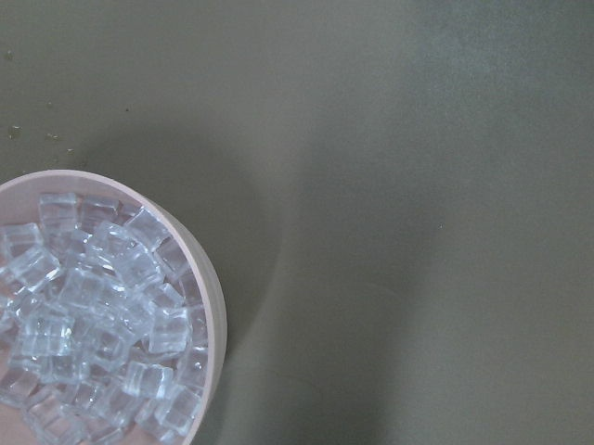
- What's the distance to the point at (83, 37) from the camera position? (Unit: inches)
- Around 14.5 in.
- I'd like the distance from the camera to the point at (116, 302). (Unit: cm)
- It's roughly 28.6 cm from the lens.
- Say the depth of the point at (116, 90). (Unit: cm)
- Its depth is about 36.0 cm.
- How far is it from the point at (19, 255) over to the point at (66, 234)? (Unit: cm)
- Close to 3.7 cm.
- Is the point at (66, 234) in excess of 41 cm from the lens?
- No.
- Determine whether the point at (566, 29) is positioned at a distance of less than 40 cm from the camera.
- Yes.
